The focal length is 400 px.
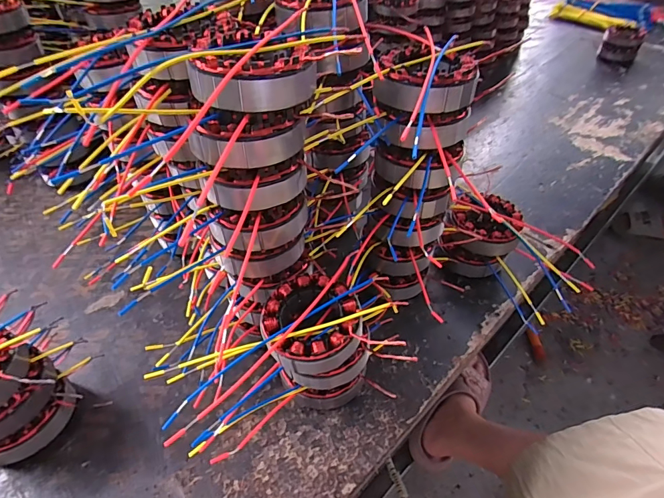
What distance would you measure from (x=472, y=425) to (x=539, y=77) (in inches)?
32.02

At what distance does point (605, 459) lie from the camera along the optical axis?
0.46m

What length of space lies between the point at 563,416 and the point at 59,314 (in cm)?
100.4

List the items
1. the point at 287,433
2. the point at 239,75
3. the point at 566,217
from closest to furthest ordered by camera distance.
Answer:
the point at 239,75 < the point at 287,433 < the point at 566,217

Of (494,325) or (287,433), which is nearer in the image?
(287,433)

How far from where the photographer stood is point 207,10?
1.095 ft

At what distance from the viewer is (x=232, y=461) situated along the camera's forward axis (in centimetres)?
36.7

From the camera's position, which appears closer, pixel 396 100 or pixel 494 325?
pixel 396 100

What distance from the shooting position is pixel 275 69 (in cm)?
25.4

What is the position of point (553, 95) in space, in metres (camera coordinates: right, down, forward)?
(0.498, -0.345, 0.896)

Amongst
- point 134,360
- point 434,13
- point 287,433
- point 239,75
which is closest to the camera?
point 239,75

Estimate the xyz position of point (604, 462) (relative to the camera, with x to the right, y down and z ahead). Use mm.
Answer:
(314, 245, 459)

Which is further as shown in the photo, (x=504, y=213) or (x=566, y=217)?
(x=566, y=217)

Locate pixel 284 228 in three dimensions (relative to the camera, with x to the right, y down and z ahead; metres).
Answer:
(-0.042, -0.018, 0.351)

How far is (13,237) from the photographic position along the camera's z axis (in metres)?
0.58

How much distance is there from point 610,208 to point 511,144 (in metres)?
0.66

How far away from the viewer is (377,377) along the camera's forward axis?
1.380 feet

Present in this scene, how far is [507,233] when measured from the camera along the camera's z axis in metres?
0.47

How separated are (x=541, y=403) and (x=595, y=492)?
54.6cm

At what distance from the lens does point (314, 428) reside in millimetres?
385

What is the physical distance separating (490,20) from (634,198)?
937 mm

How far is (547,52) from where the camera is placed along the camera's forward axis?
3.456ft

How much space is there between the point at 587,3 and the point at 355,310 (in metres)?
1.37
